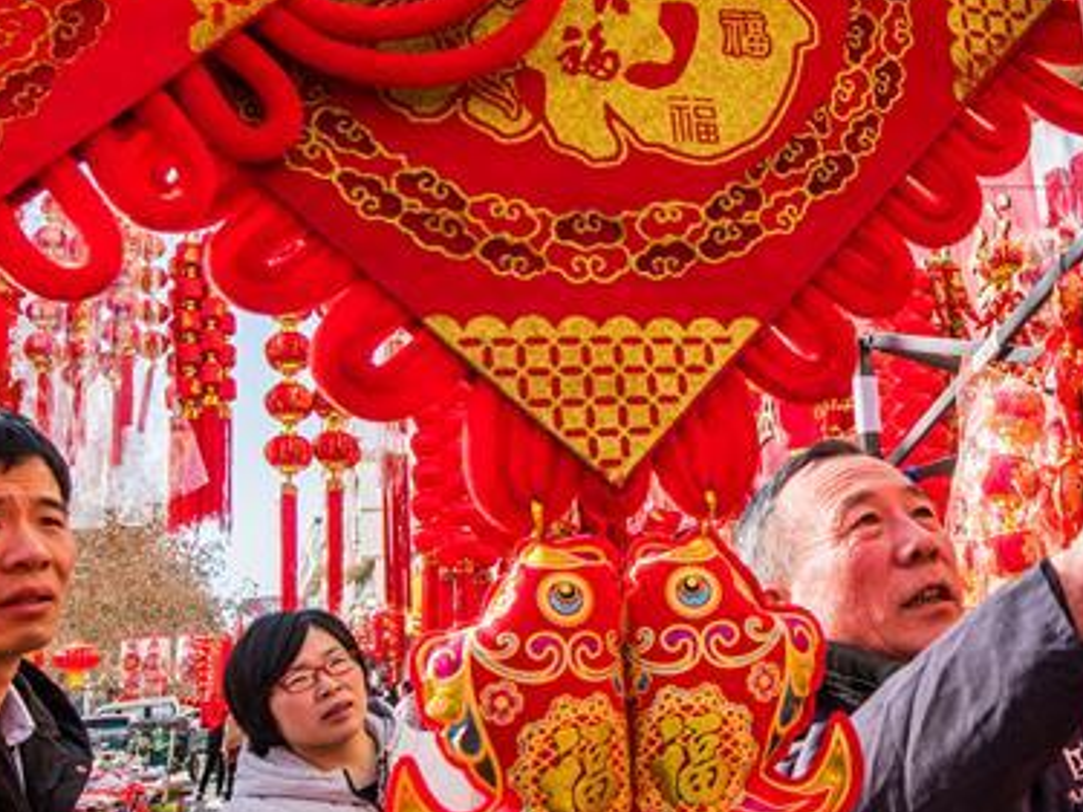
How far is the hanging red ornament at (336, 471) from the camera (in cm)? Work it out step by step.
Edge pixels: (320, 395), (337, 611)
Real size ≈ 23.7 cm
Apparent size = √((337 − 320)² + (611 − 395)²) = 217 px
Focal length ≈ 1270 px
Distance from the camera = focal length × real size / apparent size = 1270 × 23.7 / 217 = 138.7 cm
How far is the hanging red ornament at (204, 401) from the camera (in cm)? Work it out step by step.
Edge pixels: (203, 243), (201, 524)
Real size ≈ 30.7 cm
Apparent size = √((203 − 201)² + (524 − 243)²) = 281 px
Distance from the camera = focal length × real size / apparent size = 1270 × 30.7 / 281 = 138.8 cm
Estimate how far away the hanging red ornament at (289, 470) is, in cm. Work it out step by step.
Edge pixels: (287, 317), (287, 608)
Real size ≈ 29.2 cm
Apparent size = 608 − 317 = 291 px
Distance from the camera = focal length × real size / apparent size = 1270 × 29.2 / 291 = 127.4 cm
